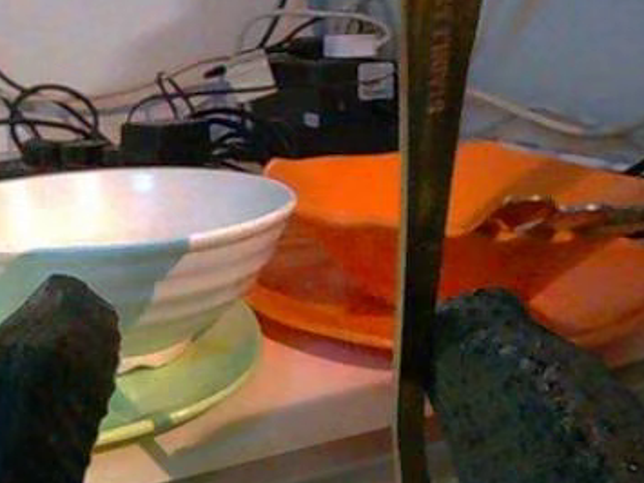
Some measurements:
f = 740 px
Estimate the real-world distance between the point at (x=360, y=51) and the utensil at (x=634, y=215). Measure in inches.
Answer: 18.1 inches
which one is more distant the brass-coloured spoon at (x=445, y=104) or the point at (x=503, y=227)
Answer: the point at (x=503, y=227)
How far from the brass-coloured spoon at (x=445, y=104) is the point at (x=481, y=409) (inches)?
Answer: 1.4 inches
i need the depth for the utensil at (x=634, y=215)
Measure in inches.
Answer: 10.9 inches
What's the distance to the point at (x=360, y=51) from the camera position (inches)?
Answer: 27.5 inches
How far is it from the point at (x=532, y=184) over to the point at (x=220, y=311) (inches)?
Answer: 8.7 inches
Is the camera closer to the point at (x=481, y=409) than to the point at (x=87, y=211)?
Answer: yes
